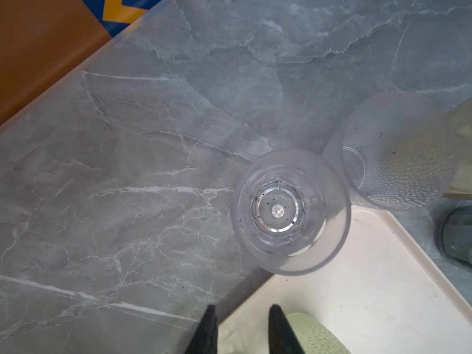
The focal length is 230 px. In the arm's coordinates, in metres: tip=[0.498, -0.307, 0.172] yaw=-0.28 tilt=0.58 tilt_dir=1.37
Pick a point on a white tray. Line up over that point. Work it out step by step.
White tray: at (381, 296)
Going straight down, the gripper lands at: (248, 257)
Error right in the image ~ 0.139 m
Error up in the image ~ -0.037 m
Image right, in the arm's axes = (cos(yaw), sin(yaw)) = (cos(-0.28), sin(-0.28)) = (0.961, -0.276)
Image up, in the arm's axes = (-sin(yaw), cos(yaw)) = (0.276, 0.961)
Move = error right * image right + error up * image up = 0.139 * (0.961, -0.276) + (-0.037) * (0.276, 0.961) = (0.123, -0.074) m
Target = tip + move = (0.498, -0.307) + (0.123, -0.074) = (0.621, -0.381) m
Distance to move = sqrt(0.123**2 + (-0.074)**2) = 0.144 m
Lined up to begin with (within 0.02 m)? 0.144 >= 0.02, so no
